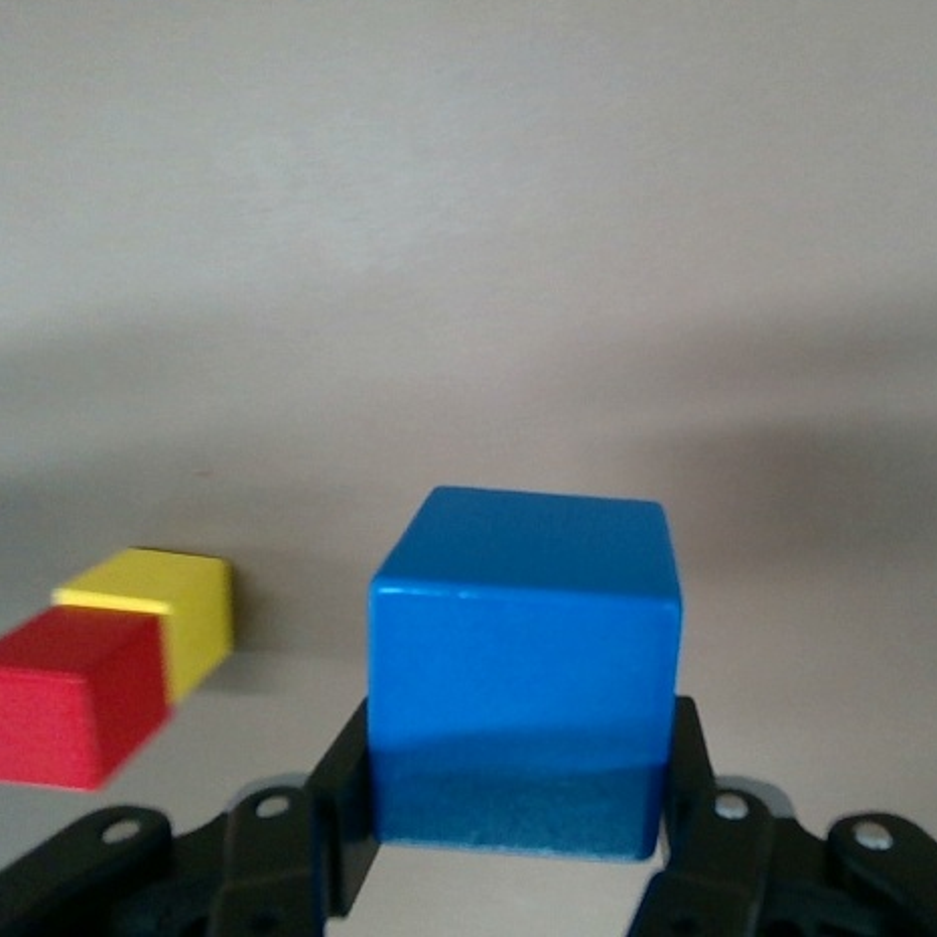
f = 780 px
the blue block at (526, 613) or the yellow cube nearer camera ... the blue block
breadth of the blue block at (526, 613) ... 5.0 cm
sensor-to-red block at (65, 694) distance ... 27.1 cm
